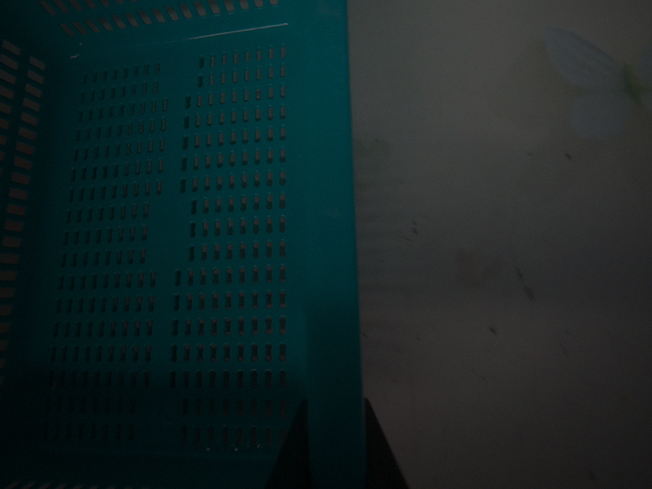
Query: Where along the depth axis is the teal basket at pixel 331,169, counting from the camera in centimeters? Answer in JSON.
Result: {"answer_cm": 7.3}
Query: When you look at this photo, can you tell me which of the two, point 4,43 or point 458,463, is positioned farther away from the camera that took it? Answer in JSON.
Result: {"answer": "point 4,43"}
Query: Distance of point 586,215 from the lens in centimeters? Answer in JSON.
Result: {"answer_cm": 17.5}
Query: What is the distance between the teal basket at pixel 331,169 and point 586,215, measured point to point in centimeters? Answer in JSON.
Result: {"answer_cm": 19.5}
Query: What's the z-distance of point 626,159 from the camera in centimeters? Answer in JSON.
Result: {"answer_cm": 17.9}
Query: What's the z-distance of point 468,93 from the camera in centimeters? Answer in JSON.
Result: {"answer_cm": 19.7}
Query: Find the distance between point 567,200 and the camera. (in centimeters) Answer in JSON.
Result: {"answer_cm": 17.7}
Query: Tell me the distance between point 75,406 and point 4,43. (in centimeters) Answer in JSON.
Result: {"answer_cm": 22.2}
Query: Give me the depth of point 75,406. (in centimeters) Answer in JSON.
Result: {"answer_cm": 17.0}
